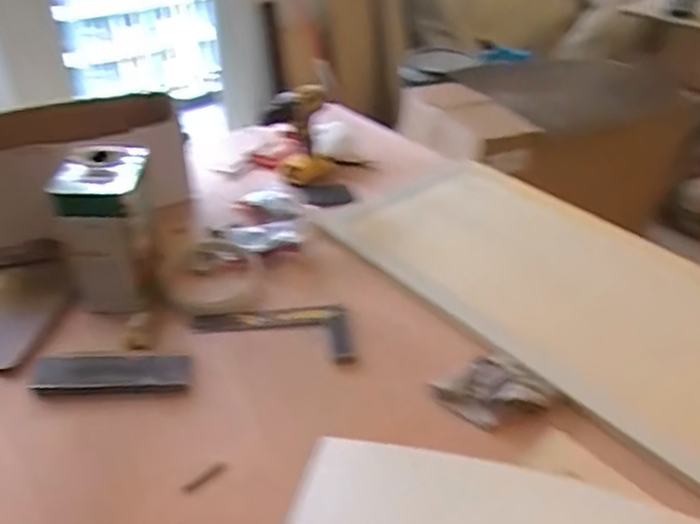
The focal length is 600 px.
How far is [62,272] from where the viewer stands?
3.475 ft

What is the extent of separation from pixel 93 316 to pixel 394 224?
58.8 cm

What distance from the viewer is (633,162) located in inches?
76.80

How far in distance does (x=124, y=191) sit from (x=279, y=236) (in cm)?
30.7

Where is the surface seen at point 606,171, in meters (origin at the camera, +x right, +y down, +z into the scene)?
(0.838, -0.297, 1.974)

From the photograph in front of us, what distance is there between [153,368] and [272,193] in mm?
509

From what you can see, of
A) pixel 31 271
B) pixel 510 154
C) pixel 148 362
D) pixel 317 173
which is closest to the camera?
pixel 148 362

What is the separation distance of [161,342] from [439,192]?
2.111ft

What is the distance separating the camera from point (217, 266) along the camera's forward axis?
1.14 meters

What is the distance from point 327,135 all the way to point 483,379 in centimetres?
83.9

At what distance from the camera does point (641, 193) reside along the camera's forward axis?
2087mm

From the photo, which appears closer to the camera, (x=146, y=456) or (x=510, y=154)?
(x=146, y=456)

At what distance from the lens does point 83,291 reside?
3.255 feet

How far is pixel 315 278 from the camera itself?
1117 millimetres

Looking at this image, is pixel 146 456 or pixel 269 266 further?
pixel 269 266

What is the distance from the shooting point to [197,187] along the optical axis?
1.51 metres

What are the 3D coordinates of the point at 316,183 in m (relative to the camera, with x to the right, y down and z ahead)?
(-0.075, -0.178, 1.376)

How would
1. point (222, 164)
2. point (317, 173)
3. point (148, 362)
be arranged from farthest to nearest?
point (222, 164)
point (317, 173)
point (148, 362)

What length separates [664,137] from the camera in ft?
6.22

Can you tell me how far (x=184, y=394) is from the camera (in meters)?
0.92

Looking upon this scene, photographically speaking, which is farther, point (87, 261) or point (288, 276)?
point (288, 276)

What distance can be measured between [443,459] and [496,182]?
2.643 ft

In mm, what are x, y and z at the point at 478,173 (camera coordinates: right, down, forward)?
(273, -189, 1281)
